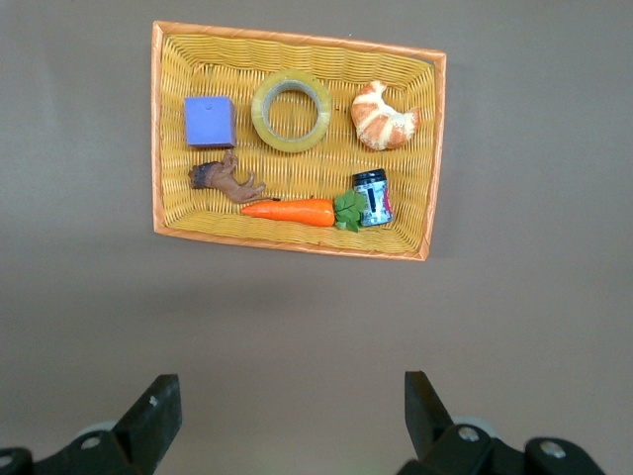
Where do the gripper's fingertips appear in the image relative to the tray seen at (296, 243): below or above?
below
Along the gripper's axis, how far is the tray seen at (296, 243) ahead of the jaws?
around 38.5 cm
